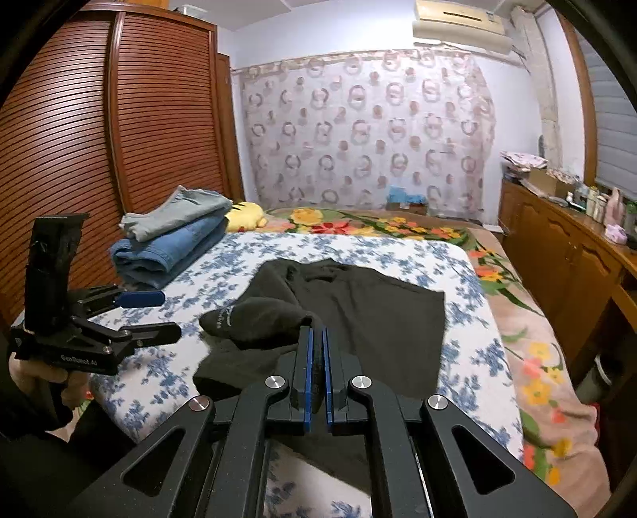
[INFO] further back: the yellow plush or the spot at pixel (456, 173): spot at pixel (456, 173)
